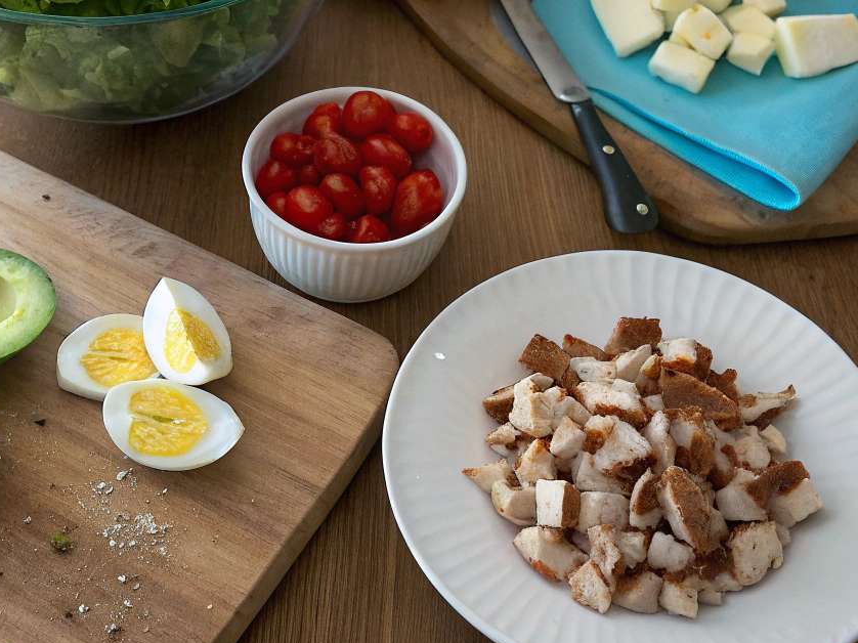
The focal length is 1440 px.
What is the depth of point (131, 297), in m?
0.707
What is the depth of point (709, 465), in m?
0.626
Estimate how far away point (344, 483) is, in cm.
66.5
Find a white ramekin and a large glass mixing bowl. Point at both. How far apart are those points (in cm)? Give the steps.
White ramekin: at (335, 255), depth ≈ 69.0 cm
Large glass mixing bowl: at (108, 43), depth ≈ 68.7 cm
Offset across the image ≈ 14.8 cm
Depth offset = 69.0 - 68.7 = 0.3 cm
Distance = sqrt(offset across the image^2 + depth offset^2) = sqrt(14.8^2 + 0.3^2) = 14.8 cm
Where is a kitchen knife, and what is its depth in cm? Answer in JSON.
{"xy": [586, 117], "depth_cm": 79.7}
